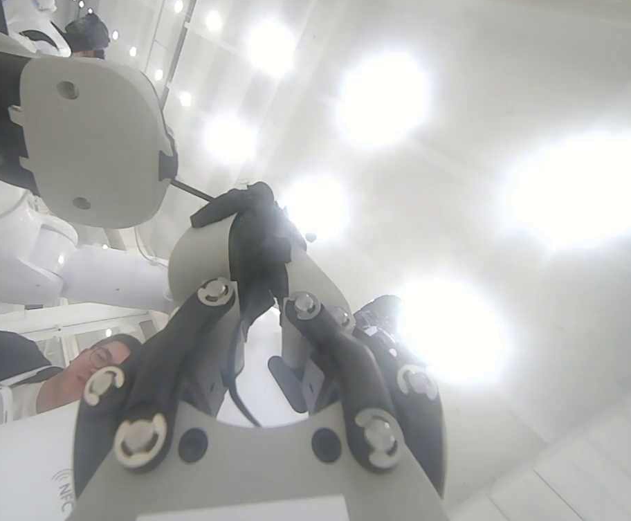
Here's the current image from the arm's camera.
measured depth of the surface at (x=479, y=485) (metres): 5.0
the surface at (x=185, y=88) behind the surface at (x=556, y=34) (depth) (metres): 1.1
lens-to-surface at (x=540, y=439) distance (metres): 4.8
